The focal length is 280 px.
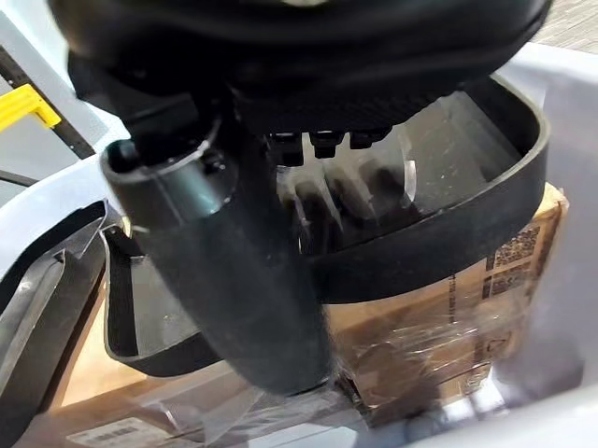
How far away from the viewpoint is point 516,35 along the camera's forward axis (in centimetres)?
4.6

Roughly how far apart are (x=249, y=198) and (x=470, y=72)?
0.048 m

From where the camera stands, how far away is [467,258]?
0.119m

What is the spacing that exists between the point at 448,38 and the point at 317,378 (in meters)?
0.094

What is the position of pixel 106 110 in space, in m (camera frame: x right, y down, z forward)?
(-0.038, -0.024, 0.057)

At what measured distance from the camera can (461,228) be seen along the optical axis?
0.098m

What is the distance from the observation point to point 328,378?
96 millimetres

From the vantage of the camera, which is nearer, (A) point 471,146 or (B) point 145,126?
(B) point 145,126

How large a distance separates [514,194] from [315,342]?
9.5 cm

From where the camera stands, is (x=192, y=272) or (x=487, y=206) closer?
(x=192, y=272)

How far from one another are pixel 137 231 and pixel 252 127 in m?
0.033

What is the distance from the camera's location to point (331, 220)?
6.30 inches

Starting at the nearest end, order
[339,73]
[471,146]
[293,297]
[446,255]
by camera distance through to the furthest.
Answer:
[339,73] < [293,297] < [446,255] < [471,146]

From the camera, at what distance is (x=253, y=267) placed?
6.5 centimetres

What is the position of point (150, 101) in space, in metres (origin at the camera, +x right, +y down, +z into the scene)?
(-0.027, -0.024, 0.053)

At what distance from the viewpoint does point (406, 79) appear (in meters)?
0.053

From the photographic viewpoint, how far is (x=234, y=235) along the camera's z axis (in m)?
0.060

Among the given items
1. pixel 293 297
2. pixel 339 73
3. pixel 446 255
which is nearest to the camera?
pixel 339 73

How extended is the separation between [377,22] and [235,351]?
3.20 inches

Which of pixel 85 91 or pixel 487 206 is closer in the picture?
pixel 85 91

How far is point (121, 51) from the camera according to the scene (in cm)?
4.6

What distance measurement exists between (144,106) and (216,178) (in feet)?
0.060

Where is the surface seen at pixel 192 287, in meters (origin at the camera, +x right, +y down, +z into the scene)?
(-0.025, 0.013, 0.067)
